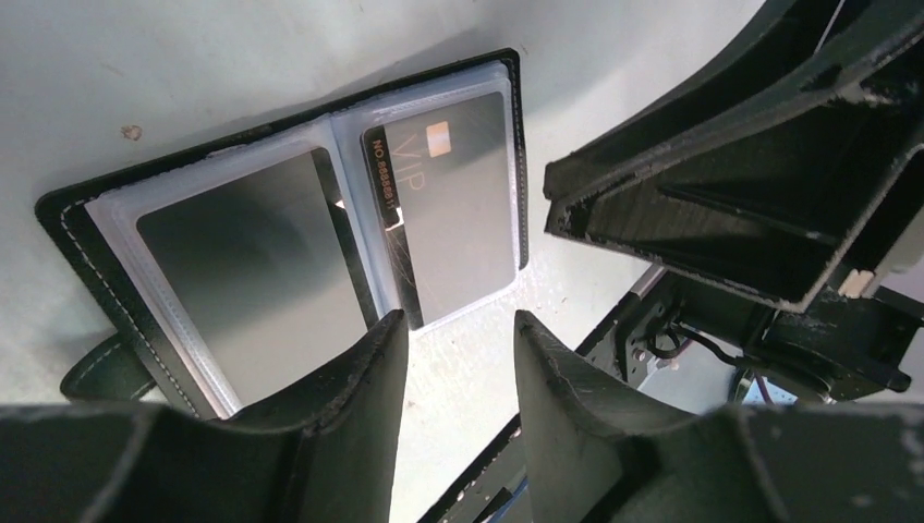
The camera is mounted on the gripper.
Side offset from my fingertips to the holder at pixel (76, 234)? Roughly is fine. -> Best guess: 4 inches to the left.
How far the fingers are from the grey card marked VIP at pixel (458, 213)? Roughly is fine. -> The gap is 2 inches.
